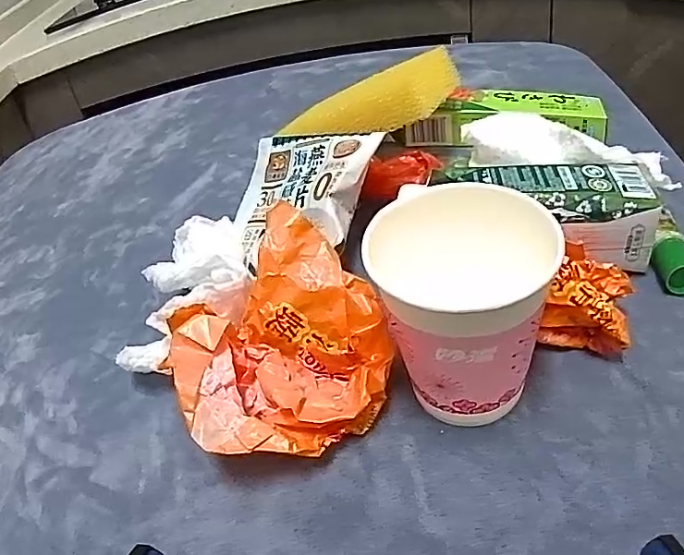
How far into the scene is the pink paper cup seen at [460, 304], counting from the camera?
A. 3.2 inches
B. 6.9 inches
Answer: B. 6.9 inches
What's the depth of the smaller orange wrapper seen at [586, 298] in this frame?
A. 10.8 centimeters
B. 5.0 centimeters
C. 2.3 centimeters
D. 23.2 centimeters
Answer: D. 23.2 centimeters
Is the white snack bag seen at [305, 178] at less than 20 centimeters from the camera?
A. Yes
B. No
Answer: B. No
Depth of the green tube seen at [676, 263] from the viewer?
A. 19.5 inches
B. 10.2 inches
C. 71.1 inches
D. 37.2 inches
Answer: B. 10.2 inches
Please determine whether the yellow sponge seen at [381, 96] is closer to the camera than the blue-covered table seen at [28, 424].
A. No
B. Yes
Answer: A. No
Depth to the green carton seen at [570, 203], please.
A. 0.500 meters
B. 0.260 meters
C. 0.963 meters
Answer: B. 0.260 meters
